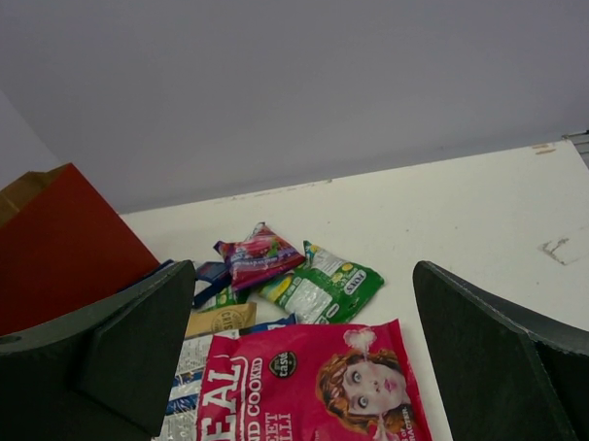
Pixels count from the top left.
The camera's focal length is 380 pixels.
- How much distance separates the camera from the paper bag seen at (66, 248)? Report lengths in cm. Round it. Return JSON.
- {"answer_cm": 59}
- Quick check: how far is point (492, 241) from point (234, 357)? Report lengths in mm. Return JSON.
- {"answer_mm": 398}
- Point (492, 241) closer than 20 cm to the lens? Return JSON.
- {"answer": false}
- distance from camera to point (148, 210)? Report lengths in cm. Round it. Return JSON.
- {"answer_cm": 104}
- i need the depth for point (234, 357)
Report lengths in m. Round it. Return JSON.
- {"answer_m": 0.42}
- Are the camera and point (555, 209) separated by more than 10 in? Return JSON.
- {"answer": true}
